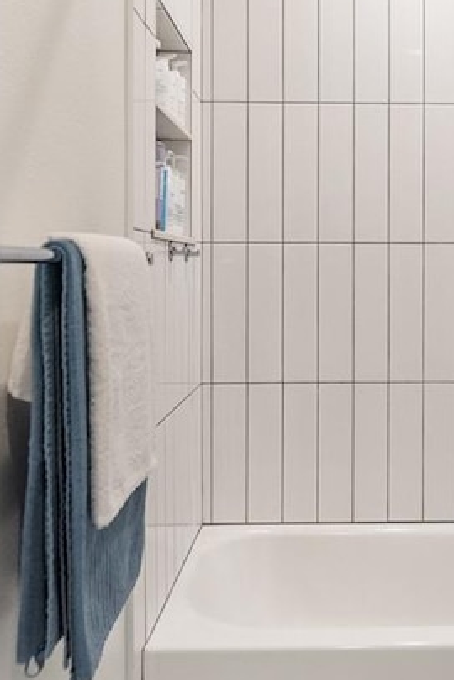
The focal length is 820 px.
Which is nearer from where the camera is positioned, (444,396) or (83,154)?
(83,154)

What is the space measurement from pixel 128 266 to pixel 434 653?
1.02 meters

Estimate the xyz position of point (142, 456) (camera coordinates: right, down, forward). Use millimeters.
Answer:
(-107, 152, 1132)

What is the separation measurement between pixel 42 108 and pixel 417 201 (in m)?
1.45

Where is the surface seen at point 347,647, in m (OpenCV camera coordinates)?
(0.24, 0.59, 1.63)

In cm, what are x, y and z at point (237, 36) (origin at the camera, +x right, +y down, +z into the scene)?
(3, -86, 231)

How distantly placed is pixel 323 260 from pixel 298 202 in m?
0.18

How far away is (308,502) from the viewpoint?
2.40m

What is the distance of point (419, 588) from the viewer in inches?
91.5

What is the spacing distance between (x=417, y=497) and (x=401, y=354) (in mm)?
417

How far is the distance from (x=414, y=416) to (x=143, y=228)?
1.10 meters

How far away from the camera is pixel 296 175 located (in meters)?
2.33

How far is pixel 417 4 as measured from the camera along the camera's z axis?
2244 mm

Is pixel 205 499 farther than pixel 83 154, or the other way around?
pixel 205 499

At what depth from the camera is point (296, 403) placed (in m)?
2.38

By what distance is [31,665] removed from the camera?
3.62 ft

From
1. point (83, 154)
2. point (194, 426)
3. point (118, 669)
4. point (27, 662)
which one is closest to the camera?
point (27, 662)

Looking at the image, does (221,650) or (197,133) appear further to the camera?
(197,133)

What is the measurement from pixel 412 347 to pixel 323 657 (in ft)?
3.22

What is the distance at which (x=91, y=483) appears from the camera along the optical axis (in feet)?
3.12

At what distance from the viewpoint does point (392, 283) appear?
7.64ft

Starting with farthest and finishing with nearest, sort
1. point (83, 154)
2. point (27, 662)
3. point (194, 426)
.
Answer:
point (194, 426) → point (83, 154) → point (27, 662)

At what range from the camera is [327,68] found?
229cm
